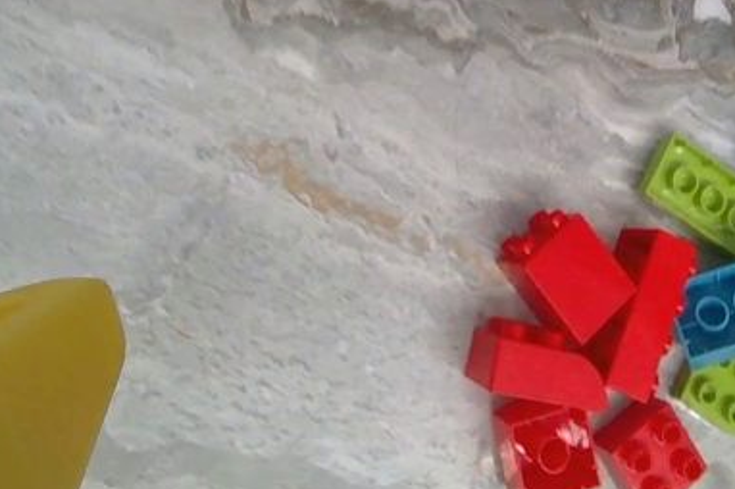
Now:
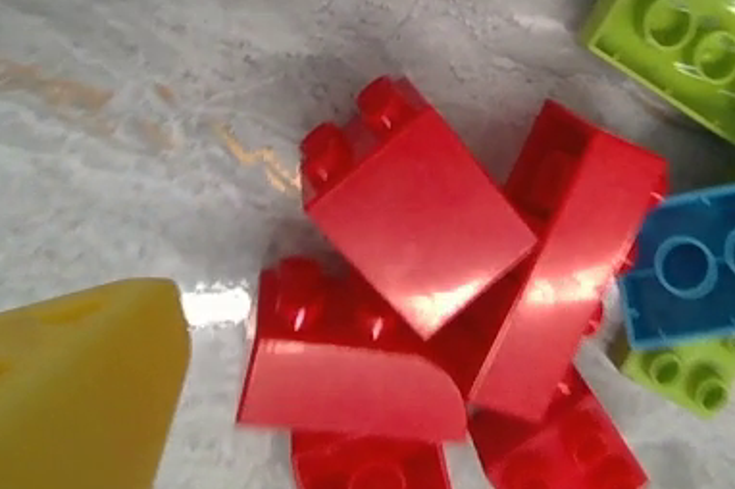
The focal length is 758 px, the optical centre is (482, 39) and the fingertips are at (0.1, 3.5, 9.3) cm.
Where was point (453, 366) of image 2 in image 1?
[596, 364]
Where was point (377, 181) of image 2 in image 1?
[552, 256]
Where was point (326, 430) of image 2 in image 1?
[533, 399]
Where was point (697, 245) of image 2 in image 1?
[717, 300]
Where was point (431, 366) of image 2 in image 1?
[586, 361]
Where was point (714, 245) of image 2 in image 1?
[727, 299]
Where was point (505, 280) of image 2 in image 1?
[618, 317]
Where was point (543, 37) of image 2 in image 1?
[618, 192]
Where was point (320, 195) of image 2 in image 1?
[524, 264]
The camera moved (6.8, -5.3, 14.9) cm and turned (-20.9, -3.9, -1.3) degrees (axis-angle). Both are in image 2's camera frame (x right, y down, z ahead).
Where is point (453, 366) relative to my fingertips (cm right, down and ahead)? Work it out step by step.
In image 1: (596, 364)
Lens distortion: small
Corrected for the turn = (596, 364) rotated by (20.9, 3.9, 1.3) degrees = (634, 74)
Parallax in y = 74 - 366 = -292 px
Pixels from centre = 74 - 39 = 35 px
Depth = (focal length * move down - pixels from centre * move ahead) / parallax = (758 * (-5.3) - 35 * 14.9) / (-292) = (-4017.4 - 521.5) / (-292) = -4538.9 / (-292) = 15.5 cm
Right of the camera = (x - centre x) * depth / focal length = (453 - 482) * 15.5 / 758 = -0.6 cm
Down from the camera = (y - centre y) * depth / focal length = (366 - 39) * 15.5 / 758 = 6.7 cm
From the fingertips = (right, down, depth) - fingertips = (-0.6, 6.7, 15.5) - (0.1, 3.5, 9.3) = (-0.7, 3.2, 6.2) cm
Between the fingers? no
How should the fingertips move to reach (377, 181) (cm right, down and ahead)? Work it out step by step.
In image 1: (552, 256)
Lens distortion: small
Corrected for the turn = (552, 256) rotated by (20.9, 3.9, 1.3) degrees = (600, -24)
Parallax in x = 600 - 377 = 223 px
Pixels from centre = 600 - 482 = 118 px
Depth = (focal length * move right - pixels from centre * move ahead) / parallax = (758 * 6.8 - 118 * 14.9) / 223 = (5154.4 - 1758.2) / 223 = 3396.2 / 223 = 15.2 cm
Right of the camera = (x - centre x) * depth / focal length = (377 - 482) * 15.2 / 758 = -2.1 cm
Down from the camera = (y - centre y) * depth / focal length = (181 - 39) * 15.2 / 758 = 2.8 cm
From the fingertips = (right, down, depth) - fingertips = (-2.1, 2.8, 15.2) - (0.1, 3.5, 9.3) = (-2.2, -0.7, 5.9) cm
Between the fingers? no
